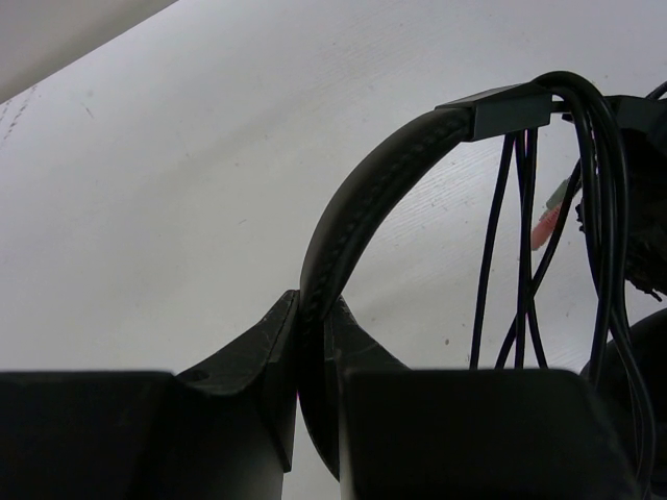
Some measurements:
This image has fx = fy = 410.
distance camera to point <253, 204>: 449 millimetres
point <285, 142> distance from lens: 451 millimetres
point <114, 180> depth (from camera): 465 millimetres
